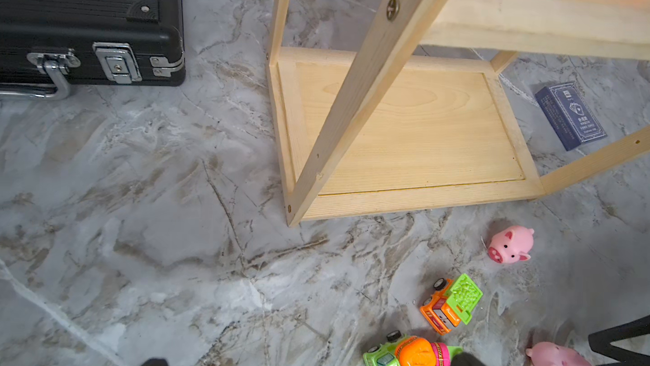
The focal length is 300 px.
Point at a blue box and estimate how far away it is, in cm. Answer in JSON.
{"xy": [575, 123], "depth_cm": 41.0}
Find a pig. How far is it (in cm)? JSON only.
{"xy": [511, 244], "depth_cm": 31.1}
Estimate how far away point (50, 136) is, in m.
0.26
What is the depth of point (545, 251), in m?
0.35
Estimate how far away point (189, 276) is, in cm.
25.2
